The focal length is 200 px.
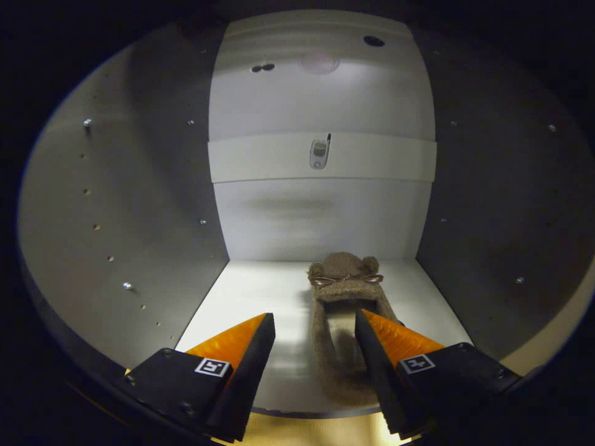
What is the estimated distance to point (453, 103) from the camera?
16.0 cm

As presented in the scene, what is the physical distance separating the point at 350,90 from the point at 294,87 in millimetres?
77

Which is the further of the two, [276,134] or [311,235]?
[311,235]

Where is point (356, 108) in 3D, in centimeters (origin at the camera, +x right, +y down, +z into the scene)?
(7.6, -18.1, 22.8)

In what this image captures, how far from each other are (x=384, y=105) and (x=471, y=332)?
1.189 ft

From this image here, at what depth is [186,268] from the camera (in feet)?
0.726

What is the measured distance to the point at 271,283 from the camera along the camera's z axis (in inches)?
11.42

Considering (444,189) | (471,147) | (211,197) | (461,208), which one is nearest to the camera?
(471,147)

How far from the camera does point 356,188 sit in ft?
0.906

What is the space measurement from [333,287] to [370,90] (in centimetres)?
29.3

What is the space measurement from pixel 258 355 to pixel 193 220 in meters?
0.210

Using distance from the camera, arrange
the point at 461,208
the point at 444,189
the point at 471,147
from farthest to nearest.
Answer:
the point at 444,189 → the point at 461,208 → the point at 471,147

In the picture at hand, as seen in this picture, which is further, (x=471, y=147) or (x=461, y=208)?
(x=461, y=208)

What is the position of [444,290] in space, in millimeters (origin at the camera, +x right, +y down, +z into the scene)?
(209, 111, 220)

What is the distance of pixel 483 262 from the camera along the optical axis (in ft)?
0.491

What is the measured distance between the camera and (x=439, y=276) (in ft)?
0.782

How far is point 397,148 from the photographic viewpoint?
24.5 centimetres

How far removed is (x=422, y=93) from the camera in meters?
0.200

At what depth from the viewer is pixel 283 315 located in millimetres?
224

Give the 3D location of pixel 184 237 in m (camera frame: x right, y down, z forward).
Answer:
(-0.139, 0.019, 0.221)

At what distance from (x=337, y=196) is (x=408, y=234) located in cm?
14.6

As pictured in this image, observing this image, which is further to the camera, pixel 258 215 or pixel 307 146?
pixel 258 215

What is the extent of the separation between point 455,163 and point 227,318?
372 mm
